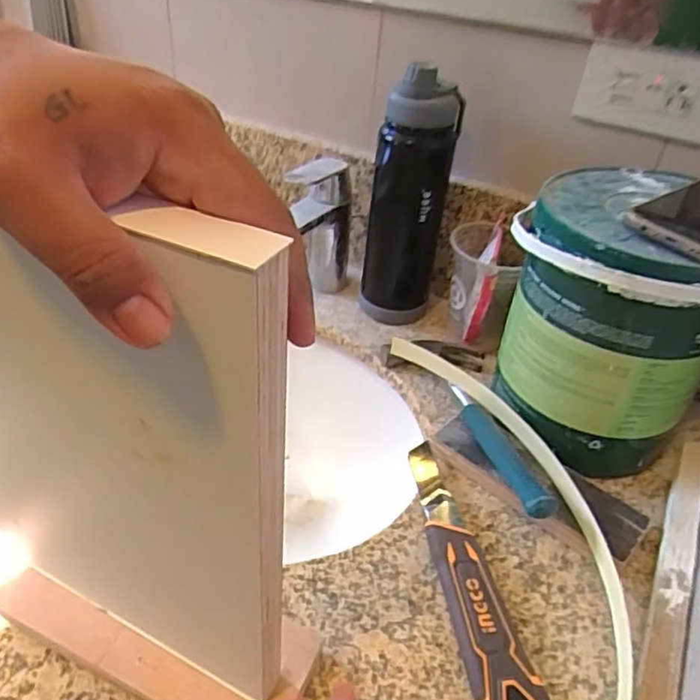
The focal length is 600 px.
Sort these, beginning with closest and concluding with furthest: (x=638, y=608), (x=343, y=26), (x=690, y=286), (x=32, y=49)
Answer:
(x=32, y=49), (x=690, y=286), (x=638, y=608), (x=343, y=26)

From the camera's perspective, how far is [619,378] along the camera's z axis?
18.96 inches

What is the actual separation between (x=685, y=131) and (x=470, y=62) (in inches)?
8.51

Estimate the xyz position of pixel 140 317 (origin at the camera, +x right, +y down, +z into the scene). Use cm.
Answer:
(-6.4, -1.0, 18.0)

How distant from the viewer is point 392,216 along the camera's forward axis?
692 mm

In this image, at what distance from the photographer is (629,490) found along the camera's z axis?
546mm

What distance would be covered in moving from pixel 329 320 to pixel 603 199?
32.5cm

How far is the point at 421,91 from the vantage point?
0.571 meters

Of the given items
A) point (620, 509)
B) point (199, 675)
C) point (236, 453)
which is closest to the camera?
point (236, 453)

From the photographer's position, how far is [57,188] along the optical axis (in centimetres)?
16.2

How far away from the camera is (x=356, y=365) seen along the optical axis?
744 mm

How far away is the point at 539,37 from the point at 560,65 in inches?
1.34

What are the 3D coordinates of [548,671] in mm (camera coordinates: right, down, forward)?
(132, 215, 416)

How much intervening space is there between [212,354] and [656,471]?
49.5 cm

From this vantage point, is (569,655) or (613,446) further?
(613,446)

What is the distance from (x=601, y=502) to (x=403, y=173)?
38.0 centimetres

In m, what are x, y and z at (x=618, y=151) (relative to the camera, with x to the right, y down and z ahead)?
(0.270, -0.200, 0.620)

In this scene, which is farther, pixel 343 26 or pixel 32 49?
pixel 343 26

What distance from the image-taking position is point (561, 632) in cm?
43.7

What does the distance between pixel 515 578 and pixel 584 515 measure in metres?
0.073

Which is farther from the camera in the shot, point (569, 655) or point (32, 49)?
point (569, 655)

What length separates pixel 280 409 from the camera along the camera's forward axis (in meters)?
0.222

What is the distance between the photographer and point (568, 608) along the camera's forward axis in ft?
1.480
